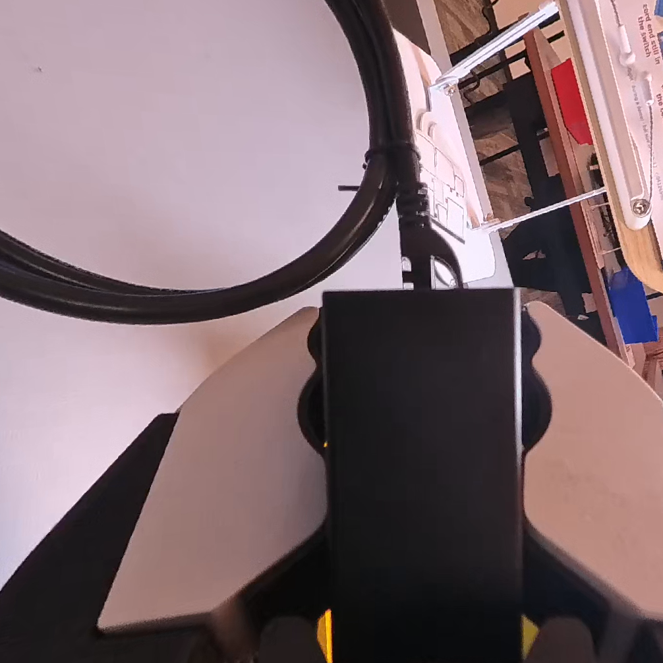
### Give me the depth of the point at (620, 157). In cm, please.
34.4 cm.

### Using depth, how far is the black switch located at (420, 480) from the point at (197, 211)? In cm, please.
19.7 cm.

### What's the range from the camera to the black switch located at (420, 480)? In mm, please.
67 mm.

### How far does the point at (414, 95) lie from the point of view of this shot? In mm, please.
468 mm.

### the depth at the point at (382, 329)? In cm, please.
6.9 cm.

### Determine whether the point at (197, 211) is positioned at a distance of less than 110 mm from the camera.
No.

